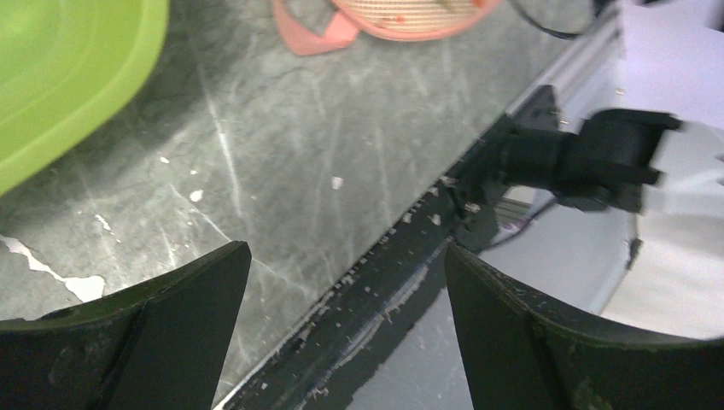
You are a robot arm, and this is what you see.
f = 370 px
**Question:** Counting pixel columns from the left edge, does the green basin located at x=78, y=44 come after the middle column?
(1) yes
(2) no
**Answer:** 2

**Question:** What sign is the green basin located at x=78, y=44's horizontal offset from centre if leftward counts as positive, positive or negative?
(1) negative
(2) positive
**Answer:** 2

